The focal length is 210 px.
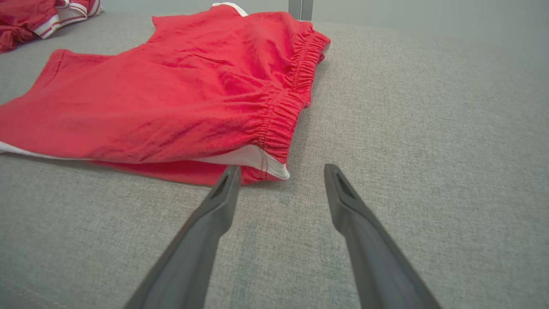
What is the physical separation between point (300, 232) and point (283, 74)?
12.8 centimetres

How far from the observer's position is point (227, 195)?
3.39 inches

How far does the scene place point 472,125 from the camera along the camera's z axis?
178 mm

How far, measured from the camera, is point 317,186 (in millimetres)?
144

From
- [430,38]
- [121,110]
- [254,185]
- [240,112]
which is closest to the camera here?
[240,112]

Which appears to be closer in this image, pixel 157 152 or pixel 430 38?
pixel 157 152

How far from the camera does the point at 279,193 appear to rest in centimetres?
14.1

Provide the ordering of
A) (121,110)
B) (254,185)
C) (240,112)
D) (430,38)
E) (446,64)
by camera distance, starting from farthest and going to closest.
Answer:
1. (430,38)
2. (446,64)
3. (121,110)
4. (254,185)
5. (240,112)

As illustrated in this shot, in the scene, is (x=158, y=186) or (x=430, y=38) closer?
(x=158, y=186)

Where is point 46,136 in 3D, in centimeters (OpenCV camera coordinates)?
(-18.9, -1.4, 16.5)

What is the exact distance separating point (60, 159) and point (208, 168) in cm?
13.1

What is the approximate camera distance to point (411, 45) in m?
0.282

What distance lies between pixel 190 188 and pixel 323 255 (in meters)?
0.096

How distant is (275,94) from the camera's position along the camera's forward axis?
5.04 inches

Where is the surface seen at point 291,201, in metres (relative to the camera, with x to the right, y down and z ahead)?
(0.011, 0.032, 0.138)

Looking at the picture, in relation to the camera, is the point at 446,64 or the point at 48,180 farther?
the point at 446,64

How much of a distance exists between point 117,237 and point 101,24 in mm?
402

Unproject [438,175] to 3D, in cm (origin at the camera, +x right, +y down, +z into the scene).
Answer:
(11.8, 1.6, 14.9)

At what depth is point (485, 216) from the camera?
0.128m

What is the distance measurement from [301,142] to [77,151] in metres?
0.167

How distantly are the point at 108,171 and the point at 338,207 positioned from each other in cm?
16.8

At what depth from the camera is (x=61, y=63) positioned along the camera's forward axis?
22.8 cm

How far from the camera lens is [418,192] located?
14.1cm
